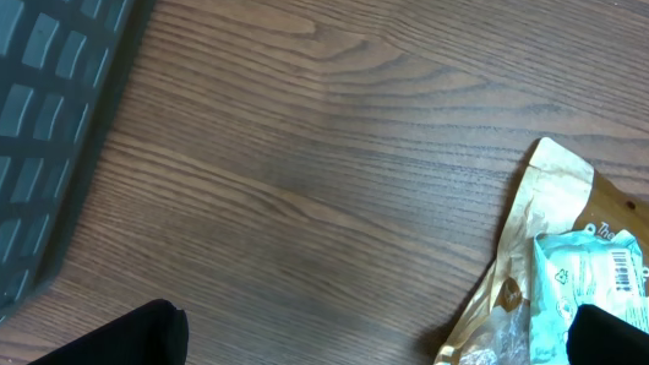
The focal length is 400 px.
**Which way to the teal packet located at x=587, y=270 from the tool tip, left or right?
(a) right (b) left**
a

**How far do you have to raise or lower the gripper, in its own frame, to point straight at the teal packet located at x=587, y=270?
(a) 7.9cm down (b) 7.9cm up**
a

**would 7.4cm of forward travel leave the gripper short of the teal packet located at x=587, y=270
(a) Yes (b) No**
a

